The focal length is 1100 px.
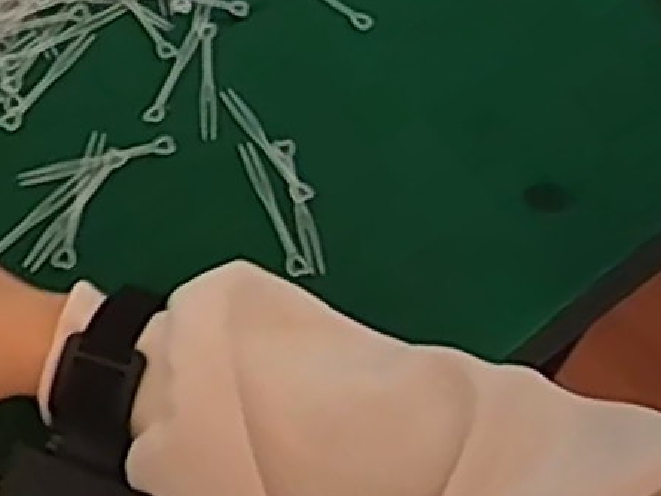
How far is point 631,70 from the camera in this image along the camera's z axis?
643 mm

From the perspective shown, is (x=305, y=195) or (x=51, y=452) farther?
(x=305, y=195)

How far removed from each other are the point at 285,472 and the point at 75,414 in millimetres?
88

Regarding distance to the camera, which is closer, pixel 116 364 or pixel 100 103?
pixel 116 364

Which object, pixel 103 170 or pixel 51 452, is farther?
pixel 103 170

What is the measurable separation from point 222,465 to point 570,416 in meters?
0.145

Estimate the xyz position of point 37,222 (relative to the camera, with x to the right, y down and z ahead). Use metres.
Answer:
(-0.151, -0.012, 0.555)

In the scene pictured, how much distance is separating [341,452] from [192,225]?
16.7 centimetres

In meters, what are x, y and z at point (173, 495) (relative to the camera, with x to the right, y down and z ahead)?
(-0.062, 0.097, 0.436)

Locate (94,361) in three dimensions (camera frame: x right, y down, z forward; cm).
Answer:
(-9.5, 4.6, 43.8)

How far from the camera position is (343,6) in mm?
665

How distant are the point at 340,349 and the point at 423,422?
0.047 m

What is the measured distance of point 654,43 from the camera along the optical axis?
66.2 centimetres

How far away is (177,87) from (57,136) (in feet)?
0.248

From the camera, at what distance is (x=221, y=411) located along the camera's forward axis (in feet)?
1.411

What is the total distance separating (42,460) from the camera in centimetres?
44.9

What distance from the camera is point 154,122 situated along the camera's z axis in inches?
23.54

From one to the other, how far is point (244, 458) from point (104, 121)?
0.235 metres

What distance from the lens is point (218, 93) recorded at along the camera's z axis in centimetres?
61.4

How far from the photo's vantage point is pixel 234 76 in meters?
0.620

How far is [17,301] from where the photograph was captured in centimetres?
46.7
